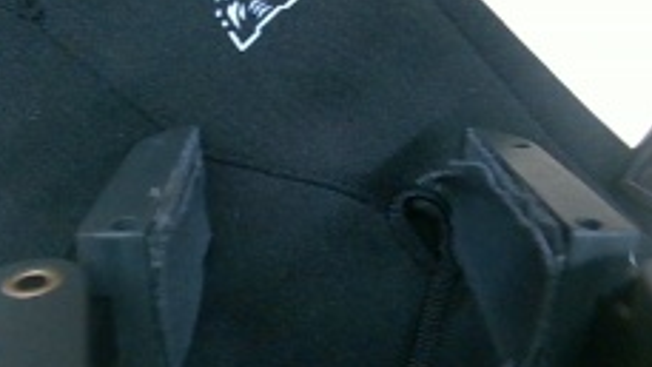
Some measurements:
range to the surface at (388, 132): 0.10 m.
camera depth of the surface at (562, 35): 0.13 m.
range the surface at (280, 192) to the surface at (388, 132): 0.02 m.
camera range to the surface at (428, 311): 0.09 m.
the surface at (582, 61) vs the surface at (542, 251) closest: The surface at (542, 251).
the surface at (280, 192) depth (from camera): 0.10 m.
